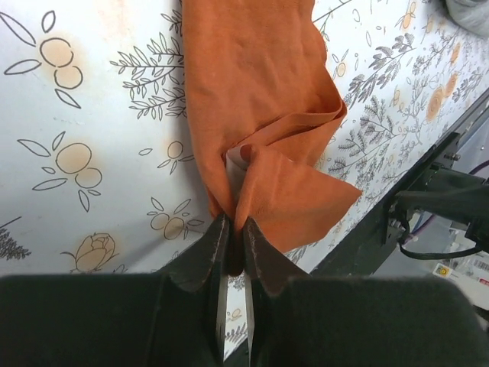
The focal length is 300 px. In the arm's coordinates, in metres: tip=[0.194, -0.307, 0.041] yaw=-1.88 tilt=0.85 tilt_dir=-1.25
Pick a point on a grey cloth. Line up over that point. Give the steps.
Grey cloth: at (469, 13)
Spot straight below the gripper: (207, 206)
Error right in the picture ≈ 0.256 m
Error up in the picture ≈ 0.109 m
Picture right, in the arm's axes = (cos(yaw), sin(yaw)) = (cos(-1.88), sin(-1.88)) = (-0.304, -0.953)
Picture up, in the arm's axes = (-sin(yaw), cos(yaw)) = (0.953, -0.304)
Move = error right × picture right + error up × picture up = 0.256 × (-0.304, -0.953) + 0.109 × (0.953, -0.304) = (0.026, -0.277) m
New position = tip + move = (0.194, -0.307) + (0.026, -0.277) = (0.220, -0.584) m
Length of the move = √(0.026² + (-0.277)²) = 0.278 m
Lined up before the move (within 0.02 m)? 0.278 ≥ 0.02, so no
